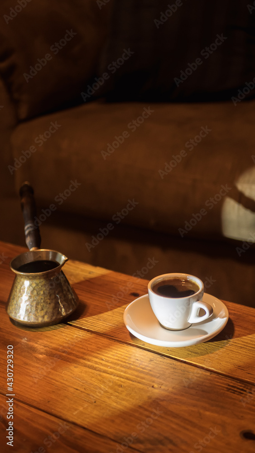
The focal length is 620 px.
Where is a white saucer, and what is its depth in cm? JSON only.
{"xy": [173, 338], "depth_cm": 68.5}
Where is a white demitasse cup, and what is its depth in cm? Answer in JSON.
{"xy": [178, 305], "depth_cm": 68.1}
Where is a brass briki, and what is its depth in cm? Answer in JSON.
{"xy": [39, 277], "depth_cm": 70.4}
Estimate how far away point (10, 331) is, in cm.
71.5
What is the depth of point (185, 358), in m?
0.661
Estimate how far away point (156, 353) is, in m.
0.671
